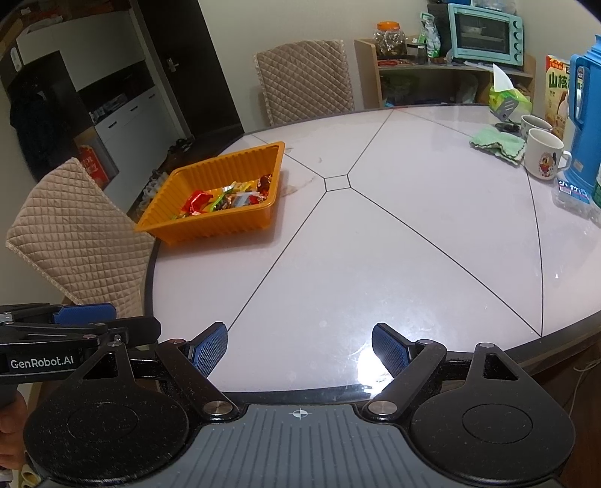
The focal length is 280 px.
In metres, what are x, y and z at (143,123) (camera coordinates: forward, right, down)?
(2.263, -1.590, -1.370)

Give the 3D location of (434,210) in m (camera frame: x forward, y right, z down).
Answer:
(0.412, 0.214, -0.080)

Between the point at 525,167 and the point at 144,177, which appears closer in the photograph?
the point at 525,167

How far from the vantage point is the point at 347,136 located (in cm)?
63.7

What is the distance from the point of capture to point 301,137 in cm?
68.6

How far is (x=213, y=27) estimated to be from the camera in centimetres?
107.6

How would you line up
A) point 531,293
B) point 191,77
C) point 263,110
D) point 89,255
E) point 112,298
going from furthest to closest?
point 191,77, point 263,110, point 112,298, point 89,255, point 531,293

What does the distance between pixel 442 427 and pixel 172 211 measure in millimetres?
599

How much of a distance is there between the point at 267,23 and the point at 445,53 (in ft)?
3.044

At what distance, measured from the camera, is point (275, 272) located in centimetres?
40.2

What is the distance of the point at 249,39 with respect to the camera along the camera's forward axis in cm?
114.6

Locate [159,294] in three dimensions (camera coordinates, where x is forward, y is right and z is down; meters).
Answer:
(0.427, -0.238, 0.058)

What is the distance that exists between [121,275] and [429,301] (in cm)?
104.8

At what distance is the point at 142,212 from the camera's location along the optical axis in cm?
207.4

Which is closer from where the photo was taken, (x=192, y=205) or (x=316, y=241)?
(x=316, y=241)

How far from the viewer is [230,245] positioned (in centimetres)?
46.3

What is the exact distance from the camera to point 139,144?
2.239 meters

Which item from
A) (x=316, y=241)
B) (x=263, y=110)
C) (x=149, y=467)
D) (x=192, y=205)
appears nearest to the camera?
(x=149, y=467)

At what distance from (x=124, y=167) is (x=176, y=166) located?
670 mm

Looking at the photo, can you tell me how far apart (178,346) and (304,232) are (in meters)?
0.364

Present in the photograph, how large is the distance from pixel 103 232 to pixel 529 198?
126.0 cm

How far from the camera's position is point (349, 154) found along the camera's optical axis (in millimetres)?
575

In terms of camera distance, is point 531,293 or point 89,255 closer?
point 531,293
